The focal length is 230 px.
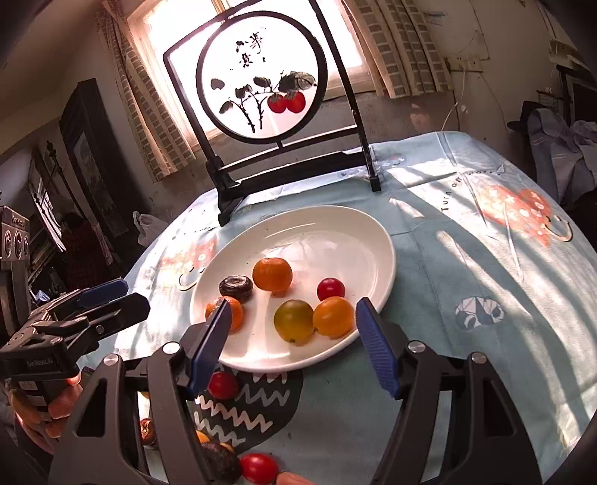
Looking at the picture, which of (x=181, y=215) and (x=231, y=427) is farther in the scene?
(x=181, y=215)

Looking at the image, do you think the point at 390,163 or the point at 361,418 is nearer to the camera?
the point at 361,418

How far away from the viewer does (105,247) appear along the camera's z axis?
145.9 centimetres

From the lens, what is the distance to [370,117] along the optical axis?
893 millimetres

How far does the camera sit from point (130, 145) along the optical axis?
3.901ft

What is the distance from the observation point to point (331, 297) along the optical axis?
201 mm

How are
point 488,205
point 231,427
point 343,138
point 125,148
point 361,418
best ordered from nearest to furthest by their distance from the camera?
point 361,418, point 231,427, point 488,205, point 343,138, point 125,148

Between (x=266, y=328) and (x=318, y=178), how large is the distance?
386 mm

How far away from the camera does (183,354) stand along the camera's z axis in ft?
0.233

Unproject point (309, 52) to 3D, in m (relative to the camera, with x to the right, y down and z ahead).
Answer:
(0.025, -0.337, 0.301)

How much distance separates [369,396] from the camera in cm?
14.9

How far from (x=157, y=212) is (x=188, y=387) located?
1788 millimetres

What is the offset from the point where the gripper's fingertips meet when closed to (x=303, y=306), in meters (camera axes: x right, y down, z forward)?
(0.006, 0.021, 0.076)

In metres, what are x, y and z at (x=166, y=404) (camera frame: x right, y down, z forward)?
(-0.037, 0.046, 0.046)

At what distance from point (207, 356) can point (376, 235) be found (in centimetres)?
23.3

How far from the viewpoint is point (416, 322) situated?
183mm

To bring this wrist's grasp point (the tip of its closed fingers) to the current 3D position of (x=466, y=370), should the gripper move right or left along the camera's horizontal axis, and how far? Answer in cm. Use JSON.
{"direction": "right", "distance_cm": 6.1}

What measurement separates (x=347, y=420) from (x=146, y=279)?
468mm

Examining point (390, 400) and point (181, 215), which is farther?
point (181, 215)

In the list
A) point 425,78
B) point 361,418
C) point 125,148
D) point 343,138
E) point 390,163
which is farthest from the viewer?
point 125,148

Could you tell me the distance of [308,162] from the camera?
0.472m

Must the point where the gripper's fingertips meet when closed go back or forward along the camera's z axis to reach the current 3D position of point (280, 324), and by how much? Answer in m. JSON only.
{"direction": "forward", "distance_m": 0.072}

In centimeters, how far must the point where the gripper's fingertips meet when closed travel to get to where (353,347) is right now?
10.0

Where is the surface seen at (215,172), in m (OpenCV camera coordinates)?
(-0.191, -0.169, 0.504)

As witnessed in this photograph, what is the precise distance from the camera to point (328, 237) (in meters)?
0.321

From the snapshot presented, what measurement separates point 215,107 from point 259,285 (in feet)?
1.411

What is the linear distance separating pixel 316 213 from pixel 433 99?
3.058 ft
